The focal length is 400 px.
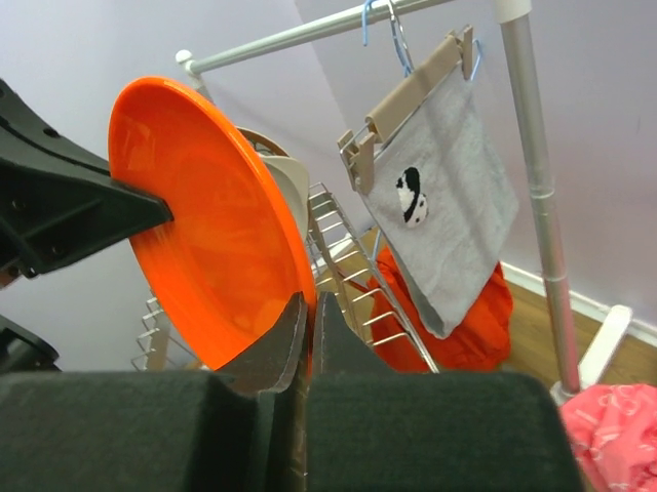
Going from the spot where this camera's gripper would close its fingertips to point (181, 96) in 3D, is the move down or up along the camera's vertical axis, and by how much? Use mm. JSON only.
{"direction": "up", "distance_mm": 76}

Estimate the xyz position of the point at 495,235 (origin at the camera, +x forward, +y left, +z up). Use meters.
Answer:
(0.552, -0.226, 0.018)

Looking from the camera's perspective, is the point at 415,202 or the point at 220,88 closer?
the point at 415,202

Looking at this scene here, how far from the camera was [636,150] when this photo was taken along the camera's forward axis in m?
0.490

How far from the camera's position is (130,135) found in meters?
0.190

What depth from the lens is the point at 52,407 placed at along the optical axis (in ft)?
0.105

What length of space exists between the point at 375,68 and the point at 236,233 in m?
0.716

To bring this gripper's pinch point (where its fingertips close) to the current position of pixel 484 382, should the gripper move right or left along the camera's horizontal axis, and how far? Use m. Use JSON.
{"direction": "right", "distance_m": 0.019}

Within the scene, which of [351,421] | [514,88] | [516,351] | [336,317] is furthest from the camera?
[516,351]

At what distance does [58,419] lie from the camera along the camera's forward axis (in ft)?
0.103

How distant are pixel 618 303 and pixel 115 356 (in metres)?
1.006

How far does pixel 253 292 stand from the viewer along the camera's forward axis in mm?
196

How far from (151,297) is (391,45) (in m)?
0.725

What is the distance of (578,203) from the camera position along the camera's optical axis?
0.603 m

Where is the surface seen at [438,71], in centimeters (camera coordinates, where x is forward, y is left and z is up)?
(43.6, -11.7, 19.3)

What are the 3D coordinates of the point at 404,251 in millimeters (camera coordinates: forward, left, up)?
(422, -77, -4)

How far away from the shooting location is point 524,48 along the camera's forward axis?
31.2 centimetres

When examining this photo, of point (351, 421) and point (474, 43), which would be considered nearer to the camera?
point (351, 421)

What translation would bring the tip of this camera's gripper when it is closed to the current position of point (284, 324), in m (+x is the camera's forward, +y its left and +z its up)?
(-0.041, 0.006, -0.001)

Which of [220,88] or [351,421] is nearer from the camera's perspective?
[351,421]

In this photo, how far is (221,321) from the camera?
220 millimetres

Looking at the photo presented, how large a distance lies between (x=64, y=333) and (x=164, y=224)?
0.796 meters

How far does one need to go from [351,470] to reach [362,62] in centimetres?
88.6

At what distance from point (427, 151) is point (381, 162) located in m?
0.089

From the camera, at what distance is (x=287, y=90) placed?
0.916 metres

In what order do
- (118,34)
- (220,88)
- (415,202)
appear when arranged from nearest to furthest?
1. (415,202)
2. (118,34)
3. (220,88)

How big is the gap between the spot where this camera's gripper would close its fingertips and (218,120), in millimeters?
72
